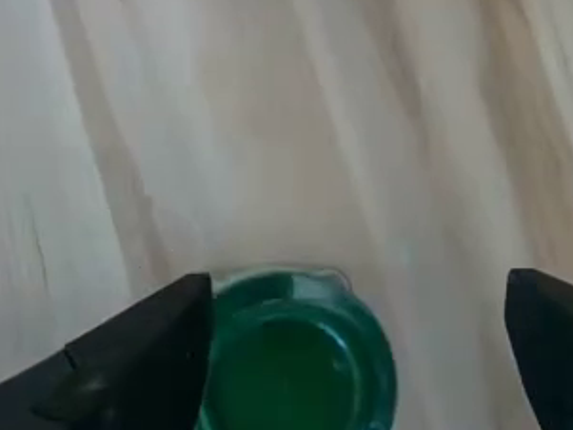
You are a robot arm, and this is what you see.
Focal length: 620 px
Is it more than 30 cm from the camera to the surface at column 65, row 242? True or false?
False.
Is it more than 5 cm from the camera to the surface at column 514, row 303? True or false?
True.
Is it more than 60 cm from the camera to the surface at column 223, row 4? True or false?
False.
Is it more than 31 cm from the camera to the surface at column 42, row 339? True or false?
False.
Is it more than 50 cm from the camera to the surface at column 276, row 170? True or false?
False.
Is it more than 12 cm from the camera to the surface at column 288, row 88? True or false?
True.
